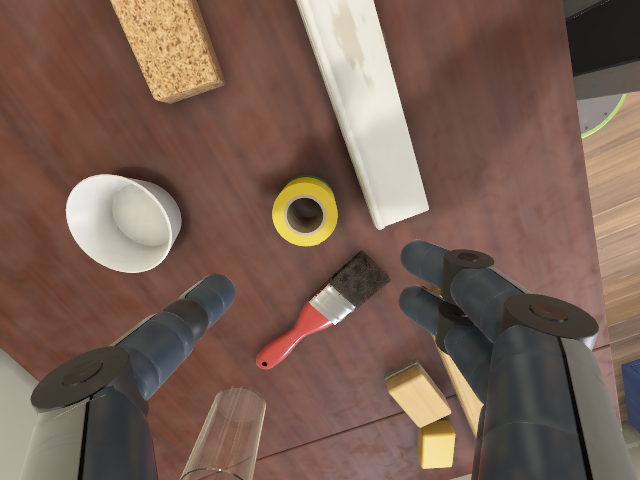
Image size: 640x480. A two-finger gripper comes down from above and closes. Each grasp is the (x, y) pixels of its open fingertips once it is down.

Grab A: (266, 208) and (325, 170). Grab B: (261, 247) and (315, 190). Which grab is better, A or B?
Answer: A

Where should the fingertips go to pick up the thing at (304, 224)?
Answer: [[266, 199], [345, 216]]

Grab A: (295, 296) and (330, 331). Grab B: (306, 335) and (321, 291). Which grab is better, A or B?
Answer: A

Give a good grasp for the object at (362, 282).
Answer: [[295, 301], [330, 330]]

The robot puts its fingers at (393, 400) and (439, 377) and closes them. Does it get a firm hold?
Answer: Yes

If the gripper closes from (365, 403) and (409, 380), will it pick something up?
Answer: No

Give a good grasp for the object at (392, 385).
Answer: [[383, 389], [443, 379]]

